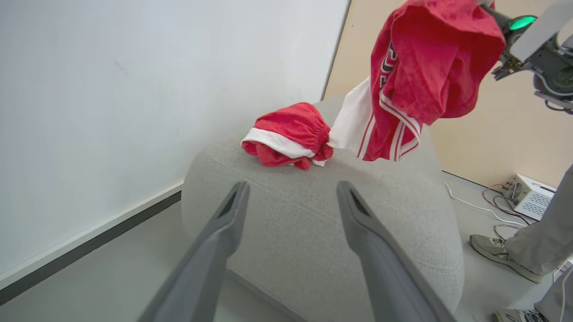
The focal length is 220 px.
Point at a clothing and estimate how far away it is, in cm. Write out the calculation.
Position in the image: (285, 139)
Edges: (280, 109), (291, 164)
Size in the image = √((291 - 280)² + (164 - 109)²) = 56 px
Physical size ≈ 10.6 cm
Distance from the camera = focal length × physical size / size in the image = 220 × 10.6 / 56 = 41.6 cm
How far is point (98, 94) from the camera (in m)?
0.42
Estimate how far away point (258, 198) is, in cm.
38.5
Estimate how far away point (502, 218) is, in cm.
109.5
